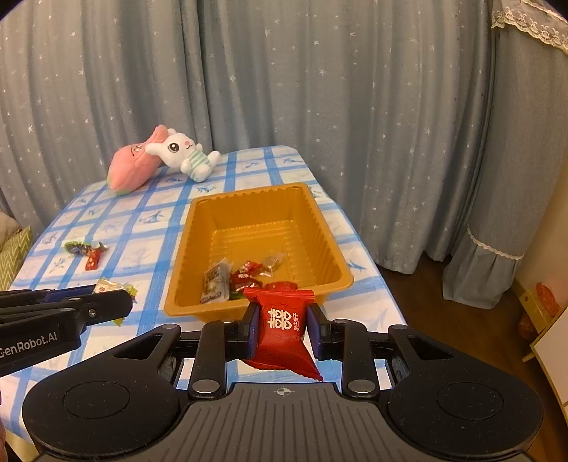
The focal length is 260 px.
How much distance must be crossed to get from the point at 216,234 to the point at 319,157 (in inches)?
24.64

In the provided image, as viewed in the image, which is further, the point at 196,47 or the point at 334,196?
the point at 334,196

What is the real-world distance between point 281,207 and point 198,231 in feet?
0.517

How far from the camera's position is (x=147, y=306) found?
1.149 ft

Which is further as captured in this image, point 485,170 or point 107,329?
point 485,170

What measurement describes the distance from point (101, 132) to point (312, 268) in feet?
2.998

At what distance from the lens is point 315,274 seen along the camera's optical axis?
37.8cm

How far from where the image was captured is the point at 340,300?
34.1 cm

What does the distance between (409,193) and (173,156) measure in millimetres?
974

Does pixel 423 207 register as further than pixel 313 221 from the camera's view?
Yes

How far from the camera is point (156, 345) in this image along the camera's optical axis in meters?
0.073

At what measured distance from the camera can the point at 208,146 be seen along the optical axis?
2.815 feet

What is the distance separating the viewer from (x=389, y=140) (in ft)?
3.251

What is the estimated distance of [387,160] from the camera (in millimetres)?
1048

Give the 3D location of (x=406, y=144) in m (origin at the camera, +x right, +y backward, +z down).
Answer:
(0.518, -0.974, -0.427)

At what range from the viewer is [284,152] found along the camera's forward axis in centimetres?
79.8

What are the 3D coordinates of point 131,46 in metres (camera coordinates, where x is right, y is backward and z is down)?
(-0.523, -0.609, -0.690)

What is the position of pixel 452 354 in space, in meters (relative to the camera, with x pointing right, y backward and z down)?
(0.051, -0.064, 0.033)

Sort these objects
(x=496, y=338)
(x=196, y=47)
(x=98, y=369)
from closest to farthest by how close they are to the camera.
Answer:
1. (x=98, y=369)
2. (x=196, y=47)
3. (x=496, y=338)

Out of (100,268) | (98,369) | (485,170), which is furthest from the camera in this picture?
(485,170)

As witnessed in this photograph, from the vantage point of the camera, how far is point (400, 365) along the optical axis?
6.9cm

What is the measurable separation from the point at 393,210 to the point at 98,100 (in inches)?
52.66

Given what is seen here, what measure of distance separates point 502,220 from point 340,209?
2.907ft
